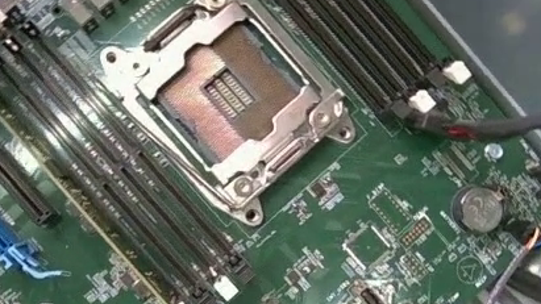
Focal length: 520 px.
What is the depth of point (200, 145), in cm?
23.1
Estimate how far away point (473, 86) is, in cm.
24.0
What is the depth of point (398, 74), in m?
0.236
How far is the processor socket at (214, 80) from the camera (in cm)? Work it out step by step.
Real size ≈ 8.5 cm
Edges: (162, 22), (290, 166)
Size in pixels = √((290 - 162)² + (166 - 22)²) = 193 px
Depth = focal length × real size / size in pixels = 520 × 8.5 / 193 = 22.9 cm
